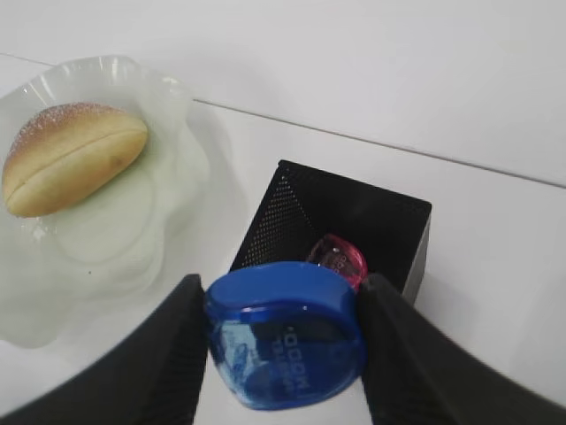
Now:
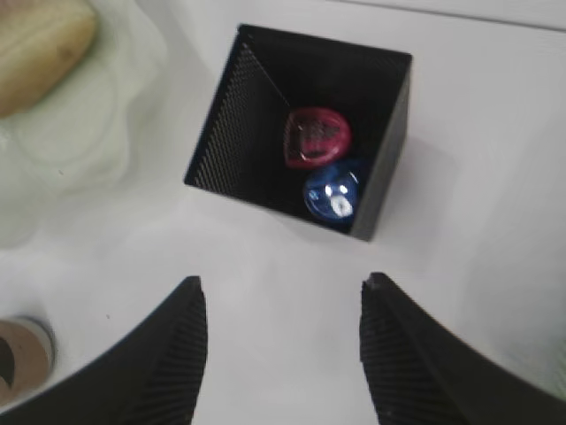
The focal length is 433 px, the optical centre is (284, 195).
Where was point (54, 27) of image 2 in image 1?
[112, 140]
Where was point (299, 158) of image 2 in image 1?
hidden
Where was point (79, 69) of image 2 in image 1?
[125, 176]
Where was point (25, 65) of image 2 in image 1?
[79, 169]
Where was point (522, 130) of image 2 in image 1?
[536, 278]
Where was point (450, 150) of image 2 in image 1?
[466, 290]
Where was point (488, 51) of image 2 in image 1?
[502, 200]
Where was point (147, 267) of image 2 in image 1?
hidden
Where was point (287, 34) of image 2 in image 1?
[322, 173]
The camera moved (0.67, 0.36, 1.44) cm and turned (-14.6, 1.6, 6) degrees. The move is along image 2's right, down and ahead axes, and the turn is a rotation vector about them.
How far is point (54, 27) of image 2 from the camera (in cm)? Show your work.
In image 1: (112, 140)
Lens distortion: small
With the camera's turn undone = (112, 140) rotated by (14.6, -1.6, -6) degrees = (75, 41)
Disparity in x = 75 − 54 = 21 px
Pixels from centre = 75 − 284 = -209 px
Depth = (focal length × move right − pixels from centre × move ahead) ÷ disparity = (433 × 0.67 − (-209) × 1.44) ÷ 21 = (290.11 − (-300.96)) ÷ 21 = 591.07 ÷ 21 = 28.1 cm
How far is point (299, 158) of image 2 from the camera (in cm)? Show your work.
In image 1: hidden, so can't triangulate
Depth ≈ 25.2 cm
